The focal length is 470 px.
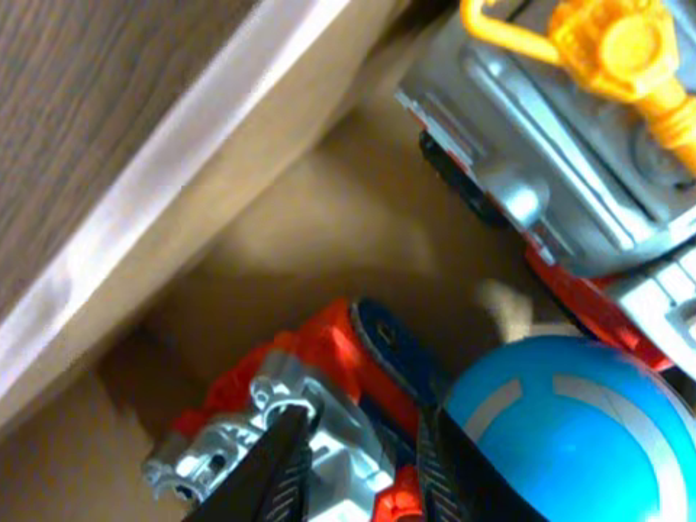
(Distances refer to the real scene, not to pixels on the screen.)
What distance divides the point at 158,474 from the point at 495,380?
0.279 ft

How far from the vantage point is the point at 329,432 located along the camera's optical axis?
10.6 centimetres

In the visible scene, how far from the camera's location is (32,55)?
0.502ft

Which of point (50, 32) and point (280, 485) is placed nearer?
point (280, 485)

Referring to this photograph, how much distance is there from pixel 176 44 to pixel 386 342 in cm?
10.8

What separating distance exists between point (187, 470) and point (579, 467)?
3.38 inches

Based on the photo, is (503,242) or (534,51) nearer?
(534,51)

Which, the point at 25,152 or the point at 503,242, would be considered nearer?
the point at 503,242

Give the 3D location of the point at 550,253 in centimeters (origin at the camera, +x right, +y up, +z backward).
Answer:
(3.7, 0.1, -8.5)

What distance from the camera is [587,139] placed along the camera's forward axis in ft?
0.222

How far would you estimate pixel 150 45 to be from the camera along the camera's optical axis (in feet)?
0.475

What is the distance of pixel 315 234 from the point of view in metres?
0.154

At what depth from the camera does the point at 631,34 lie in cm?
5.4

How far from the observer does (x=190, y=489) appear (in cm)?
11.8

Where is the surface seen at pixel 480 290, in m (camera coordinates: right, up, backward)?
(0.043, -0.010, -0.150)

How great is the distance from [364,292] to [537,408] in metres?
0.078

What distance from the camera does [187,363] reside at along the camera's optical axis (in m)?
0.179

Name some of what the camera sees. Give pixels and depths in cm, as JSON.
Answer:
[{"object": "yellow crane", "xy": [689, 134], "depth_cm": 5.6}, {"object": "blue ball", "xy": [577, 437], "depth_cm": 8.3}, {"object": "red toy truck", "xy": [316, 369], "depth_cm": 11.7}]
